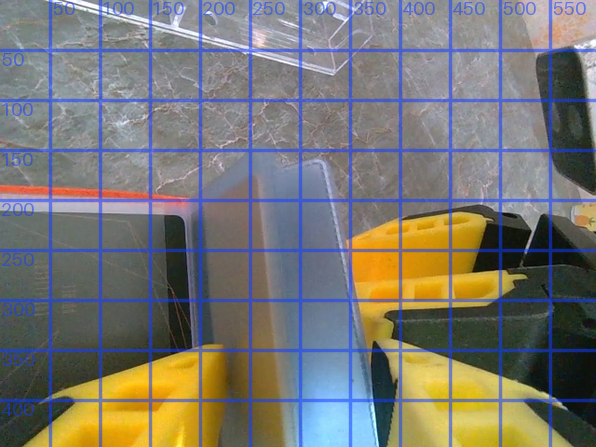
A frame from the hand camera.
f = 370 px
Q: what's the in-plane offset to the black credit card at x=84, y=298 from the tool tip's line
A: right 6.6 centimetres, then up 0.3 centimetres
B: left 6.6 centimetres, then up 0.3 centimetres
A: B: left 6.6 centimetres, then up 0.3 centimetres
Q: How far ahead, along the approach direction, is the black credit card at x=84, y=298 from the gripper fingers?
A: 2.1 centimetres
